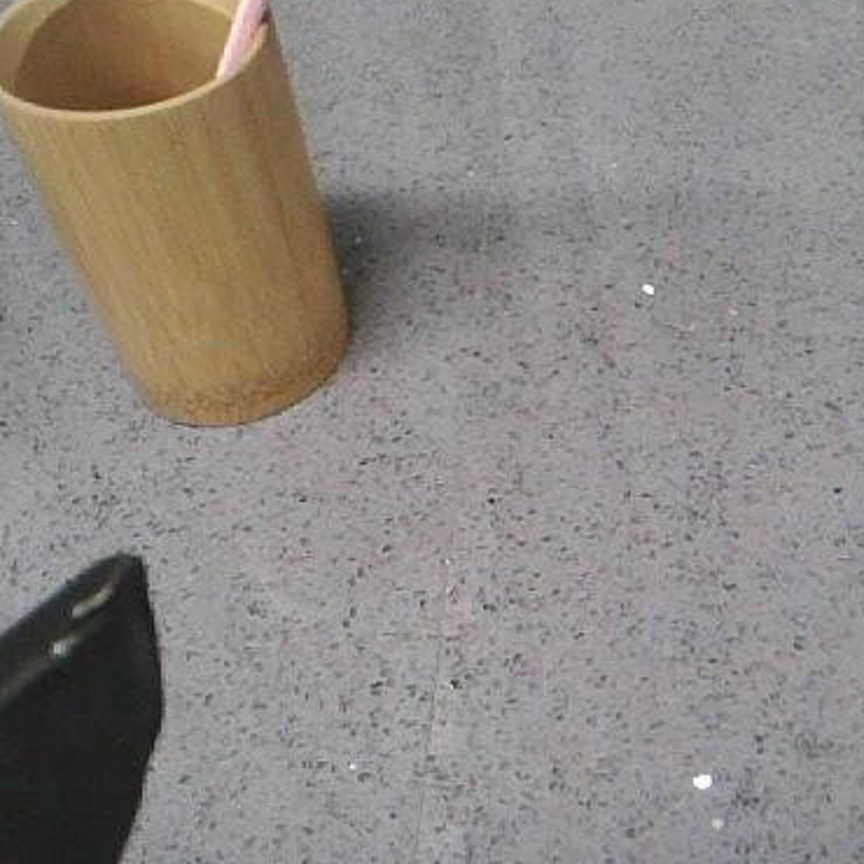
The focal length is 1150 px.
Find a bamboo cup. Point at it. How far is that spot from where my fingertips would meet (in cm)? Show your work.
Where the fingertips would meet: at (563, 629), depth ≈ 11.7 cm
Bamboo cup: at (171, 171), depth ≈ 30.5 cm
Ahead = object depth − fingertip depth = 30.5 − 11.7 = 18.8 cm
Right of the fingertips ≈ -9.9 cm
Down from the fingertips ≈ -6.9 cm
Distance = √(ahead² + right² + down²) = √(18.8² + (-9.9)² + (-6.9)²) = 22.3 cm
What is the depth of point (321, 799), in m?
0.30
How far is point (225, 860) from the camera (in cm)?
28.9
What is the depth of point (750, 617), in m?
0.33
